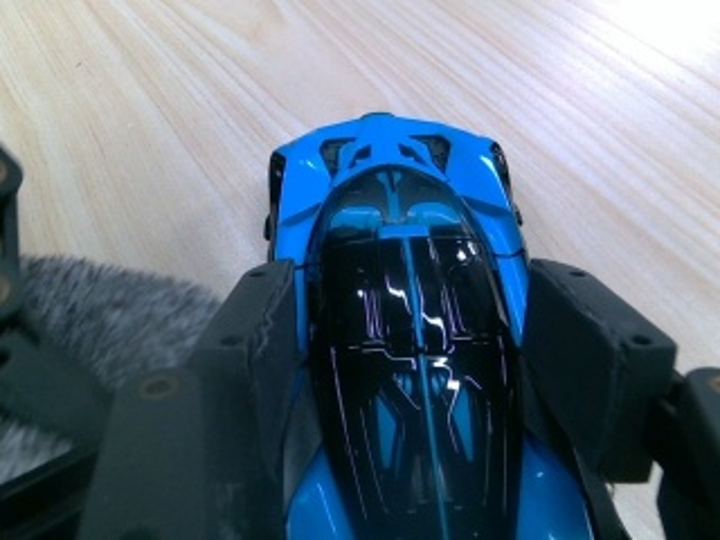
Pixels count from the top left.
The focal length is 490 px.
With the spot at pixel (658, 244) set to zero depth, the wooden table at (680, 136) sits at 0.024 meters.
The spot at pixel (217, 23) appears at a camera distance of 0.217 meters.
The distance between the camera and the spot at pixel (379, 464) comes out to 0.078 meters.
